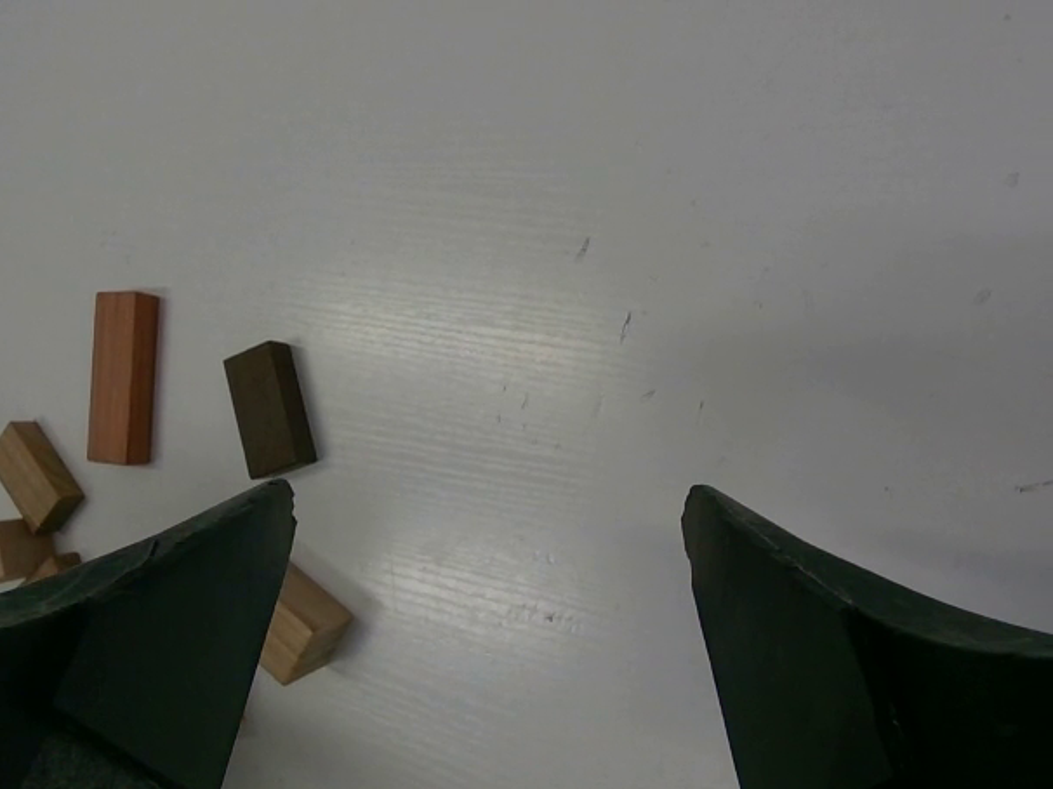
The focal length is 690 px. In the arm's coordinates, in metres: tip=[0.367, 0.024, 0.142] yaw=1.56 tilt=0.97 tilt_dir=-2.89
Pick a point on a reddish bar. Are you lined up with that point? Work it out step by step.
Reddish bar: pixel (120, 376)
Spot straight below the gripper: (619, 475)
Error right in the picture ≈ -0.254 m
Error up in the picture ≈ 0.048 m
Picture right, in the arm's axes = (cos(yaw), sin(yaw)) = (cos(1.56), sin(1.56)) = (0.011, 1.000)
Picture up, in the arm's axes = (-sin(yaw), cos(yaw)) = (-1.000, 0.011)
Move = error right × picture right + error up × picture up = -0.254 × (0.011, 1.000) + 0.048 × (-1.000, 0.011) = (-0.051, -0.253) m
Target = tip + move = (0.367, 0.024) + (-0.051, -0.253) = (0.316, -0.229) m
Distance to move = √((-0.051)² + (-0.253)²) = 0.258 m
Lined up (within 0.02 m)? 0.258 ≥ 0.02, so no
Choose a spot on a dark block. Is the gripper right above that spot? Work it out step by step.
Dark block: pixel (270, 407)
Spot straight below the gripper: (619, 475)
Error right in the picture ≈ -0.158 m
Error up in the picture ≈ 0.030 m
Picture right, in the arm's axes = (cos(yaw), sin(yaw)) = (cos(1.56), sin(1.56)) = (0.011, 1.000)
Picture up, in the arm's axes = (-sin(yaw), cos(yaw)) = (-1.000, 0.011)
Move = error right × picture right + error up × picture up = -0.158 × (0.011, 1.000) + 0.030 × (-1.000, 0.011) = (-0.032, -0.158) m
Target = tip + move = (0.367, 0.024) + (-0.032, -0.158) = (0.335, -0.134) m
Distance to move = √((-0.032)² + (-0.158)²) = 0.161 m
Lined up (within 0.02 m)? 0.161 ≥ 0.02, so no
